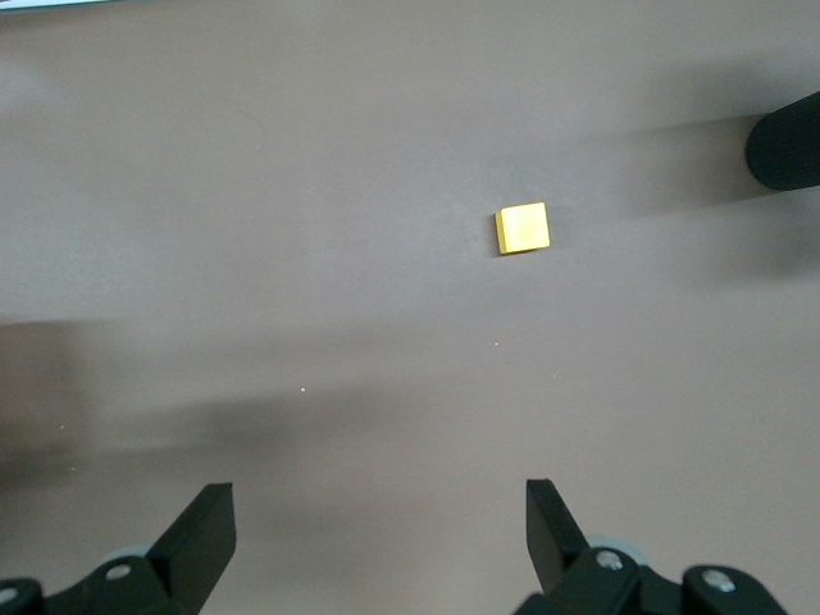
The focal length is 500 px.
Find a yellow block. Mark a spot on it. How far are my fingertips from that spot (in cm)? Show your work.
Where the fingertips would meet: at (380, 490), depth ≈ 16.4 cm
Yellow block: at (522, 224), depth ≈ 55.2 cm
Ahead = object depth - fingertip depth = 55.2 - 16.4 = 38.8 cm
Right of the fingertips ≈ 13.2 cm
Down from the fingertips ≈ -15.4 cm
Distance = sqrt(ahead^2 + right^2 + down^2) = sqrt(38.8^2 + 13.2^2 + (-15.4)^2) = 43.8 cm
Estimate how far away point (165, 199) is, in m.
0.596
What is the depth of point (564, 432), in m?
0.615
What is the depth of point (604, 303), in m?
0.602
